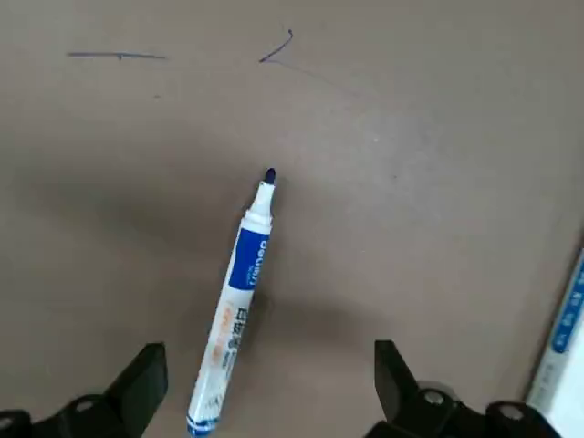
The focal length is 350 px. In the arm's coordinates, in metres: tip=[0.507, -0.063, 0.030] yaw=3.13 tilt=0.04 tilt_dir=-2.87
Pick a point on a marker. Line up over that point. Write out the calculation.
Marker: pixel (248, 255)
Where the gripper would land: (274, 322)
Error right in the image ~ -0.010 m
Error up in the image ~ 0.038 m
Image right, in the arm's axes = (cos(yaw), sin(yaw)) = (cos(3.13), sin(3.13)) = (-1.000, 0.012)
Image up, in the arm's axes = (-sin(yaw), cos(yaw)) = (-0.012, -1.000)
Move = error right * image right + error up * image up = -0.010 * (-1.000, 0.012) + 0.038 * (-0.012, -1.000) = (0.010, -0.038) m
Target = tip + move = (0.507, -0.063) + (0.010, -0.038) = (0.517, -0.101) m
Length of the move = sqrt(0.010**2 + (-0.038)**2) = 0.039 m
Lined up before moving (within 0.02 m)? 0.039 >= 0.02, so no
